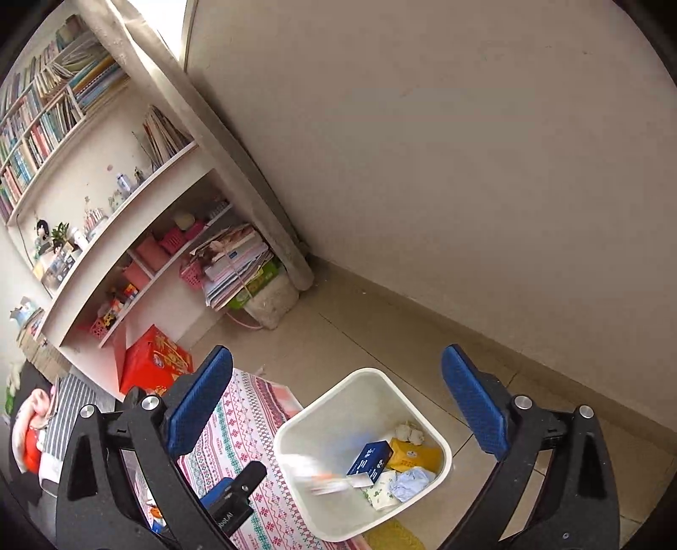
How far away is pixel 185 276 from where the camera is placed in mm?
1022

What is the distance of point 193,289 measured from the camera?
1208 mm

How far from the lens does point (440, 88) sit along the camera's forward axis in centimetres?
22.5

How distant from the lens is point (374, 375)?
377 mm

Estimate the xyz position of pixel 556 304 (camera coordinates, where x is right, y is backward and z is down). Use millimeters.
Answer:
(325, -287, 43)

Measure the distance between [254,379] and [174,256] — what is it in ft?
2.400

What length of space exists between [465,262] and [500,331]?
17.5 centimetres

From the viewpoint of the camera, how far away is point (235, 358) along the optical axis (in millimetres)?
1010

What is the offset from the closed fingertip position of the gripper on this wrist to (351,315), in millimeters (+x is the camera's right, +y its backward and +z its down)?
(40, -740, 97)

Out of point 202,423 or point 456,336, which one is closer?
point 202,423

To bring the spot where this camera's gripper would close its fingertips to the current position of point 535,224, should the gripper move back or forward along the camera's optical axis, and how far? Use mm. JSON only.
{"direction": "forward", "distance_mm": 121}

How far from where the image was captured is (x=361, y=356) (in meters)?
0.735

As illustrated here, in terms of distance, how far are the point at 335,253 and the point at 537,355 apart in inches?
27.20

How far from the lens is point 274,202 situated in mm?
958

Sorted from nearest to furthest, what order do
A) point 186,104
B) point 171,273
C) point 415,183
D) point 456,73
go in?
point 456,73
point 415,183
point 186,104
point 171,273

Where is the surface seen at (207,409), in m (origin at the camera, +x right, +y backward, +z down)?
(-0.049, -0.078, 0.050)

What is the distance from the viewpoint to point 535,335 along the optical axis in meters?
0.359

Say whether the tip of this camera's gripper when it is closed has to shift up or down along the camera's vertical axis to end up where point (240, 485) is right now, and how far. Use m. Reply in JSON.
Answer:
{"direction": "down", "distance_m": 0.122}

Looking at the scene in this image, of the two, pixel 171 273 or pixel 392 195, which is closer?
pixel 392 195

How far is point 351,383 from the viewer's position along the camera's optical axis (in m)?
0.392

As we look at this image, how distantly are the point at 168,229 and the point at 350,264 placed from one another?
83.8 cm

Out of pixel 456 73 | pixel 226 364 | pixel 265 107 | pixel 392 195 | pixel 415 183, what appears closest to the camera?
pixel 226 364

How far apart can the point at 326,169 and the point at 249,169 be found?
0.429 m

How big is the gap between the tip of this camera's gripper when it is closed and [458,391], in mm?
63

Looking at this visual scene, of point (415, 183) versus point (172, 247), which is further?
point (172, 247)

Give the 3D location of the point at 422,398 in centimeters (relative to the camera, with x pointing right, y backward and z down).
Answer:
(19.9, -55.3, 29.5)

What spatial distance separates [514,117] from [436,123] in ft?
0.354
